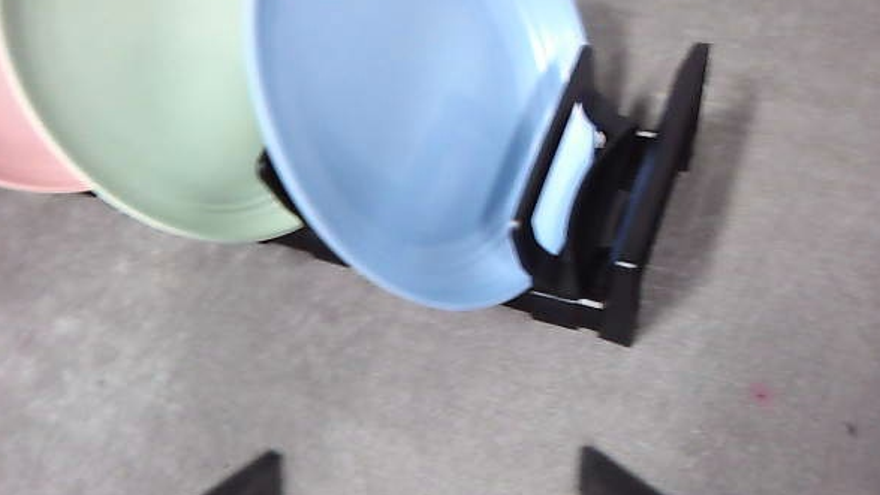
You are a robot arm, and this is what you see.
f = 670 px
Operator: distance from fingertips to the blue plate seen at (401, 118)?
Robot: About 20.4 centimetres
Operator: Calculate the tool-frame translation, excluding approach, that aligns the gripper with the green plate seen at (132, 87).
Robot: Left 14.3 centimetres and up 5.3 centimetres
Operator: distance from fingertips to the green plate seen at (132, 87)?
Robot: About 28.7 centimetres
